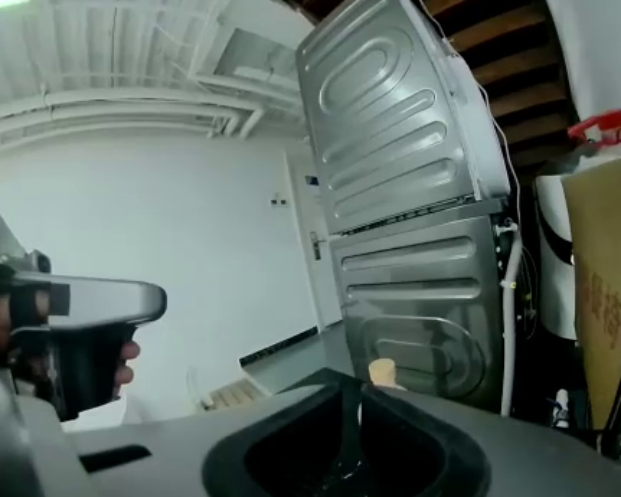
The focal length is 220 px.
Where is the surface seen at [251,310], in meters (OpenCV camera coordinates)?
(-0.559, 0.564, 1.971)

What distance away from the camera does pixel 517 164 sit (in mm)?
1339

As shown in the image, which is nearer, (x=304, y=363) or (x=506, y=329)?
(x=506, y=329)

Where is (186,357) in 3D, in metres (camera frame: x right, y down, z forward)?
(-1.045, 0.858, 1.573)

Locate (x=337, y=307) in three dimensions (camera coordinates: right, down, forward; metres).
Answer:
(0.320, 0.709, 2.533)

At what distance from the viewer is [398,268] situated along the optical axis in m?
0.536

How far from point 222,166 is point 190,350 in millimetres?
1677

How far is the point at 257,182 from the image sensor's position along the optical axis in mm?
2237

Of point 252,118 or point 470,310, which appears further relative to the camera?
point 252,118

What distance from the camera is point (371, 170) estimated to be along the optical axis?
0.571 m

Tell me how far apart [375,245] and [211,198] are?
180.5 cm

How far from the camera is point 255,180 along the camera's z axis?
2231 millimetres

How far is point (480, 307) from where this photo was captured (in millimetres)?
376

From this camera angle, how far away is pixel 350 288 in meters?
0.686

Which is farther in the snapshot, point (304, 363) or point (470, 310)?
point (304, 363)

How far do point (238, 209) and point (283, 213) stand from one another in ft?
1.552

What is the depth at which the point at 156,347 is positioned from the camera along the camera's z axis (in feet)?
4.806

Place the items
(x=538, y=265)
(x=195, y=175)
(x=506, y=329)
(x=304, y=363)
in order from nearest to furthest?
(x=506, y=329) → (x=538, y=265) → (x=304, y=363) → (x=195, y=175)

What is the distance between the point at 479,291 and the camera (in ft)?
1.238

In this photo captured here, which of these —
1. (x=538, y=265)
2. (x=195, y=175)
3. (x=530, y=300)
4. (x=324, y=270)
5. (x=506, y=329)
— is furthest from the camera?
(x=324, y=270)

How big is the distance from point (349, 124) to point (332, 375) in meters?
0.669

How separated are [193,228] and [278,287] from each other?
955 millimetres

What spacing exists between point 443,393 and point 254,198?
2.170m
